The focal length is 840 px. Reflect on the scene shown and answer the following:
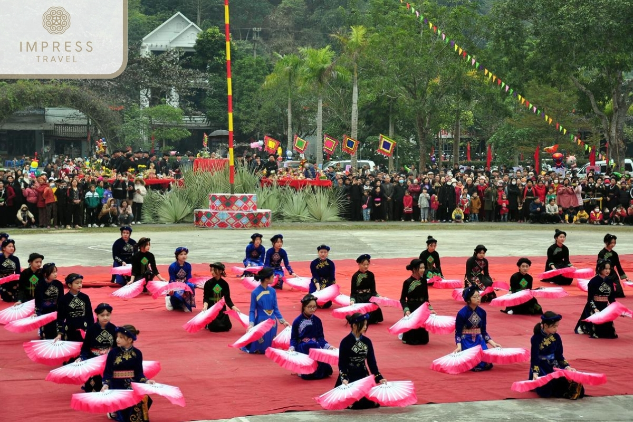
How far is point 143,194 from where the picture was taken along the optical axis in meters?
27.2

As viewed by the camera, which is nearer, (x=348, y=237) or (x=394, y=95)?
(x=348, y=237)

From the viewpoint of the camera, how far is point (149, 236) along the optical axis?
938 inches

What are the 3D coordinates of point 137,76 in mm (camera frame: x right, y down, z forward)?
(-11317, -8484, 52906)

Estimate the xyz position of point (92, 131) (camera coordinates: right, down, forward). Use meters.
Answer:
(-15.69, -5.55, 58.53)

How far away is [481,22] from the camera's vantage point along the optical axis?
40125 mm

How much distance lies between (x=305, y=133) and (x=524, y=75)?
24.8m

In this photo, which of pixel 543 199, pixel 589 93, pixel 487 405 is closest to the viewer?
pixel 487 405

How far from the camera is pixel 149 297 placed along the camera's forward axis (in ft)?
49.7

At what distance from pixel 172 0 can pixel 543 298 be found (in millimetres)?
70297

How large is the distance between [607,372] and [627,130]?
5523 cm

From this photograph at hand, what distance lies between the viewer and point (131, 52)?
56.4 meters

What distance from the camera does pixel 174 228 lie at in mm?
26219

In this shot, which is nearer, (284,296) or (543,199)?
(284,296)

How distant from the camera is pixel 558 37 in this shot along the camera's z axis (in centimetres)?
3384

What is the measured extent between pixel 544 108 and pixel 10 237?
31022 millimetres

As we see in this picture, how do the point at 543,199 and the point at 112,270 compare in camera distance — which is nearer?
the point at 112,270

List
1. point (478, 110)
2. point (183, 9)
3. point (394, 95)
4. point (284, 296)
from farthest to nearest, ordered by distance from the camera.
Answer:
point (183, 9) > point (478, 110) > point (394, 95) > point (284, 296)

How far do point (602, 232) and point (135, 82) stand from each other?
115ft

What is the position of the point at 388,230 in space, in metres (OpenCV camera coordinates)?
(2.26, 0.60, 26.25)

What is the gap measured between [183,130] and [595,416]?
48610mm

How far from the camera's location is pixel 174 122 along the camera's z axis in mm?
54656

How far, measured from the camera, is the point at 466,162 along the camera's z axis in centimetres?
6359
